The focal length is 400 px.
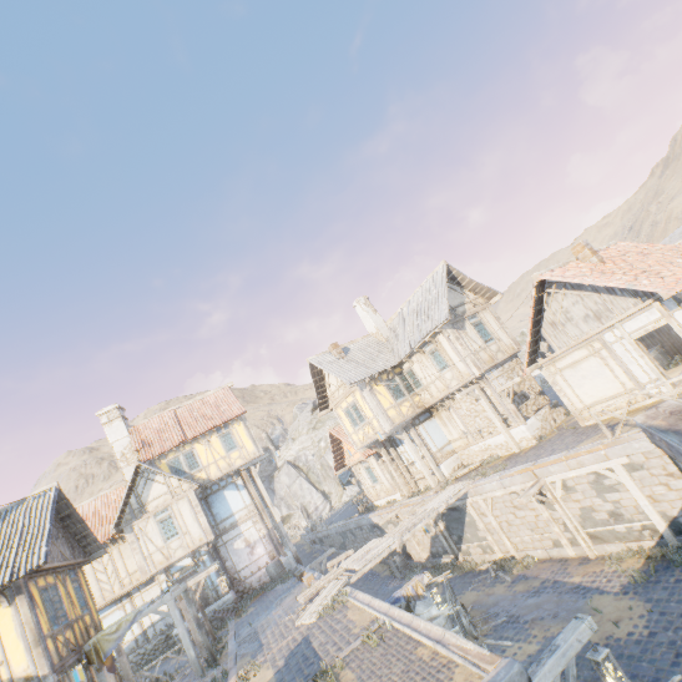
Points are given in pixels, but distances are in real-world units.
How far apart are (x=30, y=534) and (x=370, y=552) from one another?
1209 centimetres

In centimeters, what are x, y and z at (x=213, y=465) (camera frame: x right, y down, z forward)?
(-803, 795, 2502)

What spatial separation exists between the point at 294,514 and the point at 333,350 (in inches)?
1676

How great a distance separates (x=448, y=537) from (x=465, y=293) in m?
12.8

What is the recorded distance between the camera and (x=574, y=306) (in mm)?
15340

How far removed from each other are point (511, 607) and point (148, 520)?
19.2 meters

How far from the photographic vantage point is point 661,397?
11.0 metres

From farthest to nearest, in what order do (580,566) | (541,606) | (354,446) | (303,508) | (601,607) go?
(303,508) > (354,446) > (580,566) > (541,606) > (601,607)

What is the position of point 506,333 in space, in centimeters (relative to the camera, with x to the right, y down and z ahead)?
(900, -34, 2171)

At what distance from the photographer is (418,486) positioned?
24091 millimetres

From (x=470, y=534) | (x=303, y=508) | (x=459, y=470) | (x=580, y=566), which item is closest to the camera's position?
(x=580, y=566)

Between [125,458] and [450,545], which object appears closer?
[450,545]

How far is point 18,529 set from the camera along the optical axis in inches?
545

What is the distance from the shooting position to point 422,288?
2300cm

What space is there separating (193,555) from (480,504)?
52.6ft

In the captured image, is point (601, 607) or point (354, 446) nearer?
point (601, 607)

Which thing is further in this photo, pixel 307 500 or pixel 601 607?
pixel 307 500

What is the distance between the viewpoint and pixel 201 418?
2684 centimetres

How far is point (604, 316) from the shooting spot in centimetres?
1461

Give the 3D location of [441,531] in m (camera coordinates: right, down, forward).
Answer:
(5.11, 9.71, 20.05)

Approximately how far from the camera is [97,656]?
13763 mm

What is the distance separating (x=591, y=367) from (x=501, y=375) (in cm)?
500

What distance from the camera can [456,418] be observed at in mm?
22131
